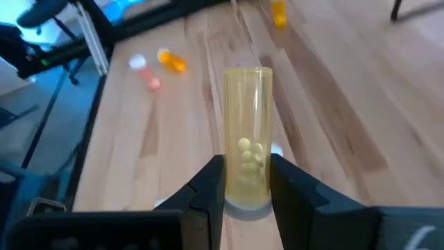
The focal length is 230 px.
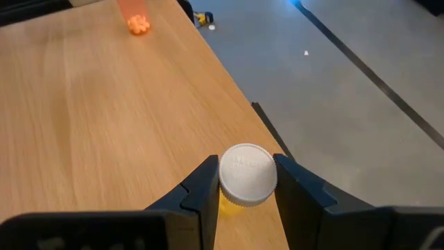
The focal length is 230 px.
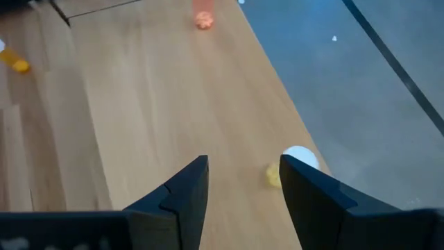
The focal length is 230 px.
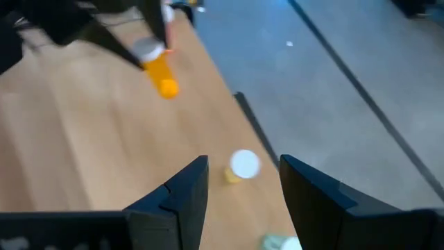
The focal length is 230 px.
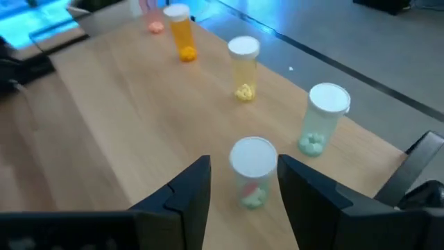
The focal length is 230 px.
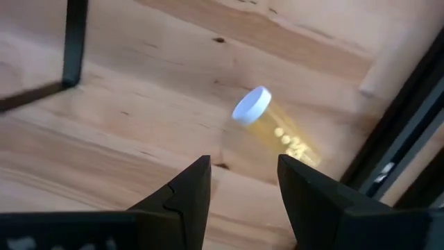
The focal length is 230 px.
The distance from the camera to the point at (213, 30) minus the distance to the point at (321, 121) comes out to -0.021 meters.
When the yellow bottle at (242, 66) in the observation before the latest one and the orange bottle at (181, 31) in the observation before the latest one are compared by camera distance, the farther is the orange bottle.
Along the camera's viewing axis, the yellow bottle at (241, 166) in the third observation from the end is 0.202 meters out.
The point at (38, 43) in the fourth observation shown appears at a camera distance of 0.278 meters.
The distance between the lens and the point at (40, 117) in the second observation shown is 0.178 meters.
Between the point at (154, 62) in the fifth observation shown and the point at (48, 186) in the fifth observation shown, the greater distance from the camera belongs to the point at (48, 186) in the fifth observation shown.
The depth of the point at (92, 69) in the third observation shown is 0.238 meters.
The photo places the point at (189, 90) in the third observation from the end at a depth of 0.290 meters.
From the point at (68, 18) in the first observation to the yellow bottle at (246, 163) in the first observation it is 2.746 meters.
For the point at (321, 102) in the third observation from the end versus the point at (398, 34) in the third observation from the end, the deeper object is the point at (398, 34) in the third observation from the end.
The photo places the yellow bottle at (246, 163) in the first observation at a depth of 0.097 meters.
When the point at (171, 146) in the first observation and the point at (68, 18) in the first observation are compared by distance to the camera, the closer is the point at (171, 146) in the first observation.
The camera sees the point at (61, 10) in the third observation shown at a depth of 0.258 meters.
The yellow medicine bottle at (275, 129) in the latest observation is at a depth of 0.159 meters.
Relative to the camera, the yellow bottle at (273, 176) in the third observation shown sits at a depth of 0.206 meters.
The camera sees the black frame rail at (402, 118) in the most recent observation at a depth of 0.141 meters.
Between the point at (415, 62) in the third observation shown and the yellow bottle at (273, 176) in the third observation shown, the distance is 1.890 meters.
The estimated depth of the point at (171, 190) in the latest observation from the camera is 0.070 meters.
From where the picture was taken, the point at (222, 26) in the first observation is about 0.465 meters away.
